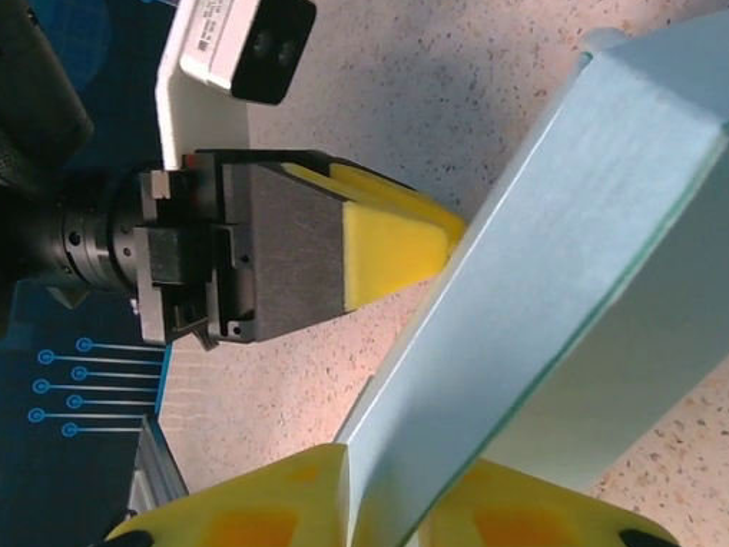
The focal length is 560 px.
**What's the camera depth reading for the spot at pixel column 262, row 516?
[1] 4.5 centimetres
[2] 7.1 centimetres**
2

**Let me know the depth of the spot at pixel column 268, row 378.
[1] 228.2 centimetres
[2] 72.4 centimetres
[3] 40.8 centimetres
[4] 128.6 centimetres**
3

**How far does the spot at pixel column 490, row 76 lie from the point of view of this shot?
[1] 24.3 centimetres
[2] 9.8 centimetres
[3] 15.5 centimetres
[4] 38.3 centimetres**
1

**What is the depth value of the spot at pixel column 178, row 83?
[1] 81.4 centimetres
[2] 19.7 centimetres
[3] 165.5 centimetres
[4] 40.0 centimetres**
2

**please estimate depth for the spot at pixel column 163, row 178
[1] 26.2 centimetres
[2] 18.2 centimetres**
2

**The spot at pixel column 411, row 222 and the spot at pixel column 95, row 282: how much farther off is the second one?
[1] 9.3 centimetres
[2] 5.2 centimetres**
2

